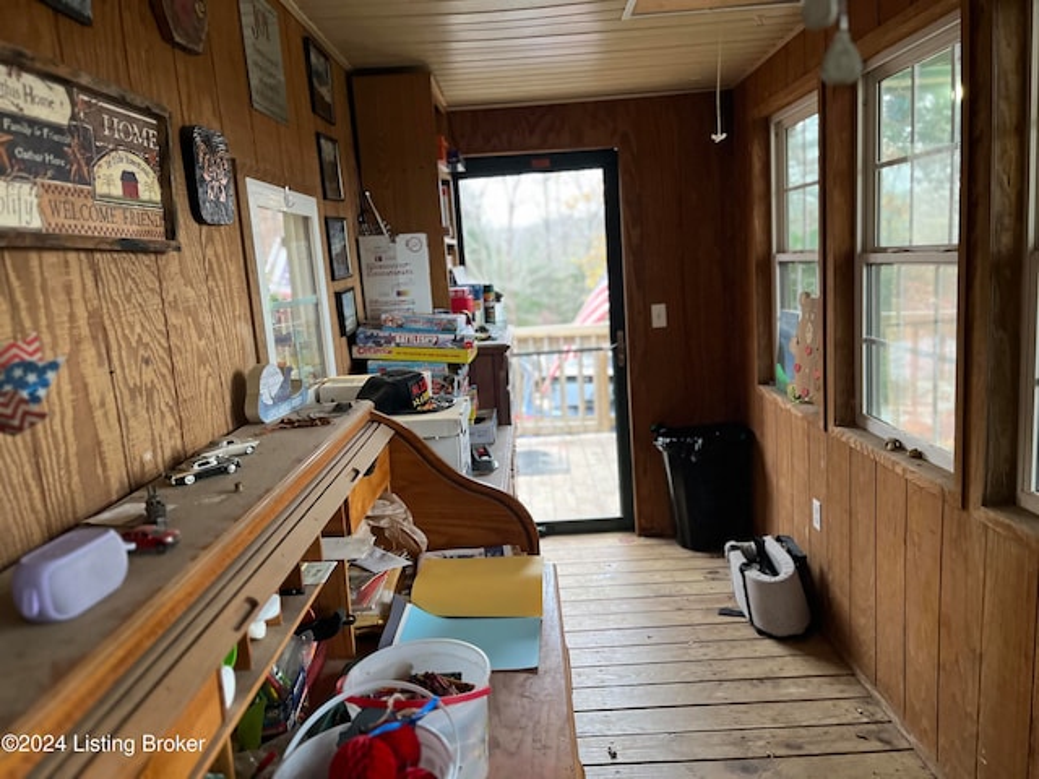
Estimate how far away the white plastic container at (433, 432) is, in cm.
213.5
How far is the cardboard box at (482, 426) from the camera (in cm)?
301.0
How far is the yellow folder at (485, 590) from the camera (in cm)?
164.3
